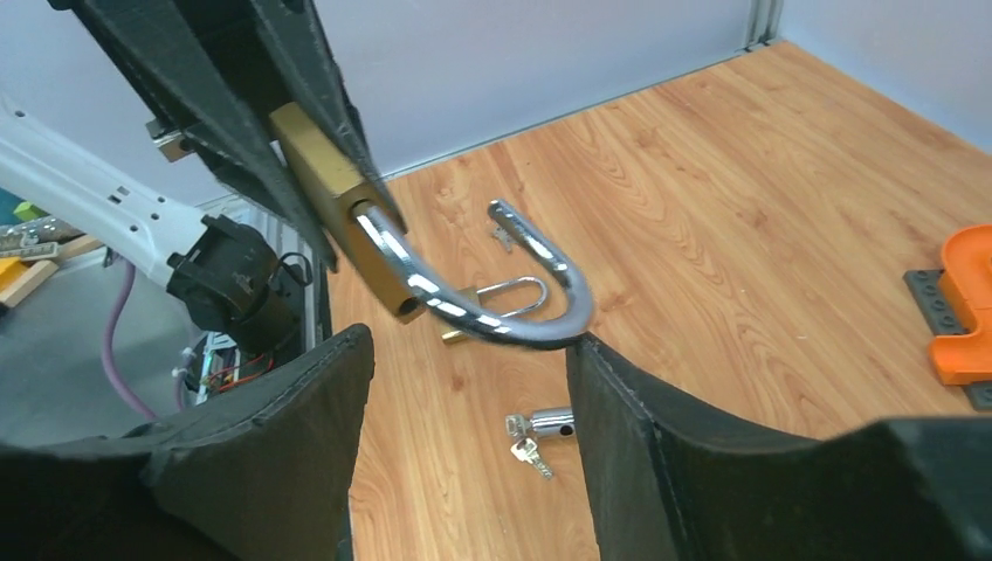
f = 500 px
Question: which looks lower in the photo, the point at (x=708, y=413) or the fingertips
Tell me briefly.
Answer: The point at (x=708, y=413) is lower in the photo.

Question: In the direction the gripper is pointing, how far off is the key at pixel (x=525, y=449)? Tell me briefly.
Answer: 73 millimetres ahead.

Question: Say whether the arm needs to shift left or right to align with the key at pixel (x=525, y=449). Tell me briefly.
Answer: Right, no doubt.

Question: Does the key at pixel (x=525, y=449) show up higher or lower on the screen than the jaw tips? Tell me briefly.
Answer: The key at pixel (x=525, y=449) is lower in the camera image.

